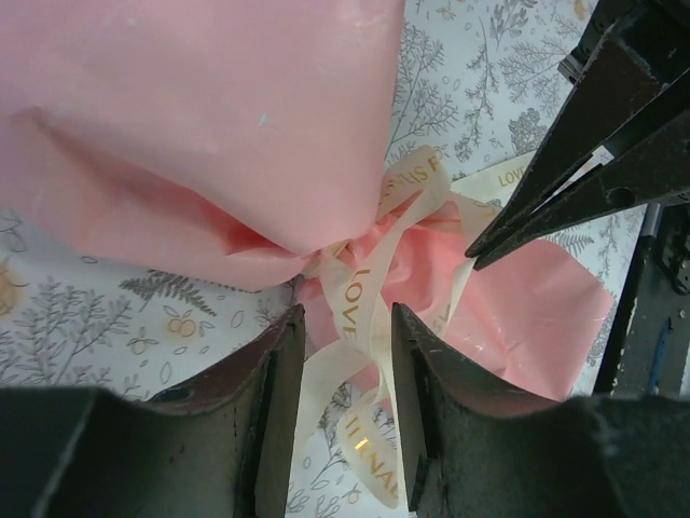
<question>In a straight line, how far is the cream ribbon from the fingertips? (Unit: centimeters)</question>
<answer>5.2</answer>
